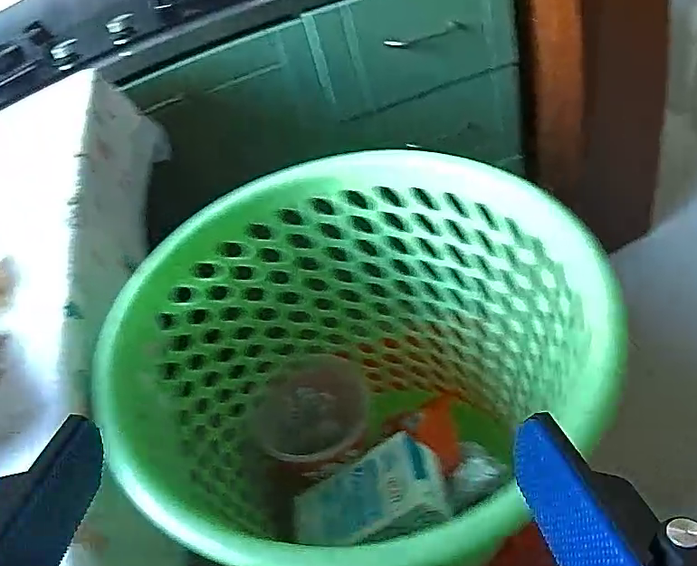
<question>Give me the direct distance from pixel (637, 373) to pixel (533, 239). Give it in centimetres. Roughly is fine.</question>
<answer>It comes to 90 cm.</answer>
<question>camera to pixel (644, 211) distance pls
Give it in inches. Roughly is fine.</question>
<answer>About 48 in.</answer>
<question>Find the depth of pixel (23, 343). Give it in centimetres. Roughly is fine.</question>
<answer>Close to 28 cm.</answer>
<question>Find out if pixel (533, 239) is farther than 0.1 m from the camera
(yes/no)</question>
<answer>yes</answer>
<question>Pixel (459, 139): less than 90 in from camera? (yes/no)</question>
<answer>yes</answer>
